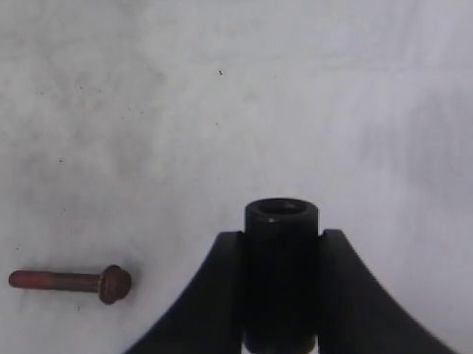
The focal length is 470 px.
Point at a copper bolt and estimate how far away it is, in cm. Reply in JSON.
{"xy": [112, 286], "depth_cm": 25.4}
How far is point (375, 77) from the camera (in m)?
0.256
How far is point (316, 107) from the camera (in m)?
0.259
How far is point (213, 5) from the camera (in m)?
0.279
